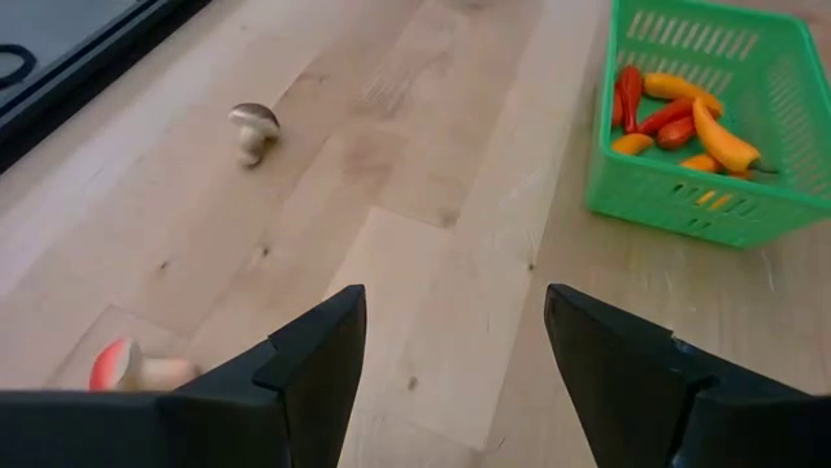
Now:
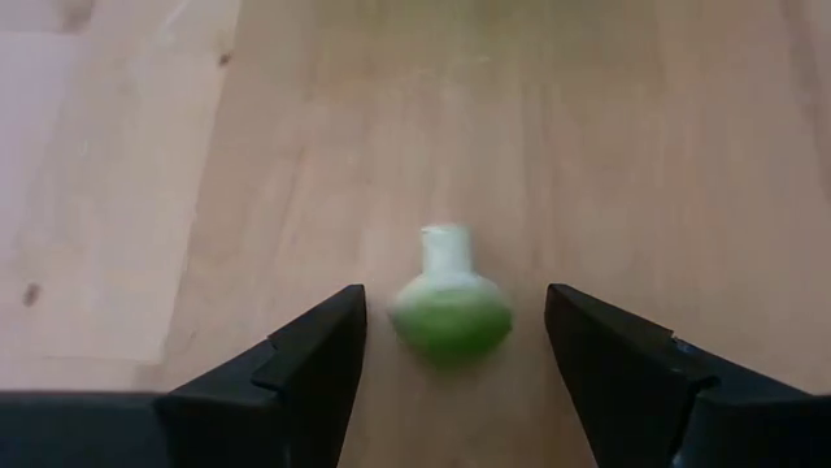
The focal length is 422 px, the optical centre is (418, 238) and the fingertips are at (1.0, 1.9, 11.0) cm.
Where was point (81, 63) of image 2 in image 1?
[447, 248]
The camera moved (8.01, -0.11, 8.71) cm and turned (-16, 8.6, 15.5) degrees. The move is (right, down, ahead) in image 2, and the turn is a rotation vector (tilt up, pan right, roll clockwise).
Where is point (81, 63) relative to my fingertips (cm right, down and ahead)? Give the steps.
Match in image 1: (447, 248)
Lens distortion: small
Without the rotation = (447, 248) rotated by (16, -8.6, -15.5) degrees = (369, 129)
Parallax in x = 369 − 81 = 288 px
Pixels from centre = 369 − 418 = -49 px
Depth = (focal length × move right − pixels from centre × move ahead) / parallax = (422 × 8.01 − (-49) × 8.71) / 288 = (3380.22 − (-426.79)) / 288 = 3807.01 / 288 = 13.2 cm
Right of the camera ≈ -10.7 cm
Down from the camera ≈ -5.5 cm
Offset = (right, down, depth) − fingertips = (-10.7, -5.5, 13.2) − (1.0, 1.9, 11.0) = (-11.7, -7.4, 2.2) cm
If I closed now, would that point be between the fingertips? no
